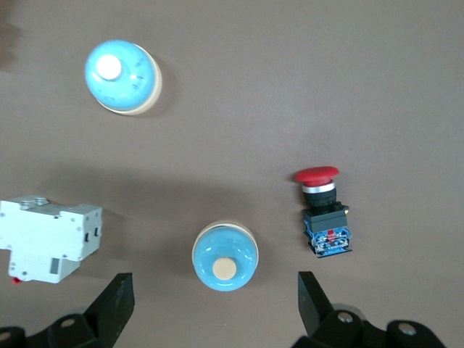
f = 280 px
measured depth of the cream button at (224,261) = 23.9 centimeters
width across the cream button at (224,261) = 2.0 centimeters
